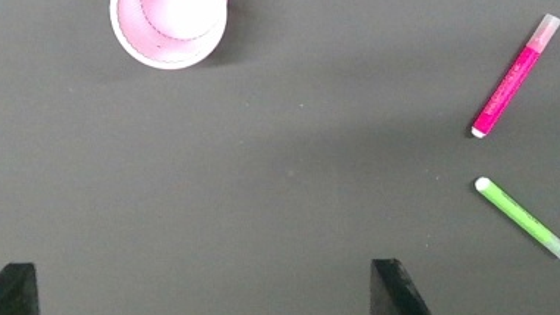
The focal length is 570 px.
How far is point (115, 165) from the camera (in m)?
0.579
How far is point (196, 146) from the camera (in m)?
0.572
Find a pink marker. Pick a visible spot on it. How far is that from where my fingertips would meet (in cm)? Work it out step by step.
Where the fingertips would meet: at (206, 298), depth ≈ 16.4 cm
Pink marker: at (550, 24), depth ≈ 52.8 cm
Ahead = object depth - fingertip depth = 52.8 - 16.4 = 36.4 cm
Right of the fingertips ≈ 29.8 cm
Down from the fingertips ≈ -11.7 cm
Straight-line distance = √(ahead² + right² + down²) = √(36.4² + 29.8² + (-11.7)²) = 48.5 cm
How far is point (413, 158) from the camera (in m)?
0.571
